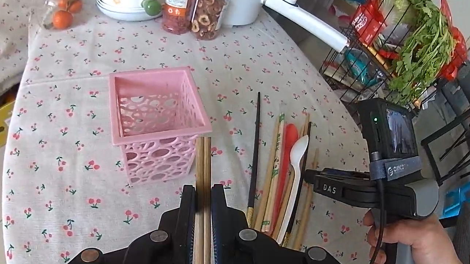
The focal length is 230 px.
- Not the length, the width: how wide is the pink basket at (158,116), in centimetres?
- roughly 7.7 centimetres
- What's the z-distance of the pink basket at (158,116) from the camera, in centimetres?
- roughly 25.5 centimetres
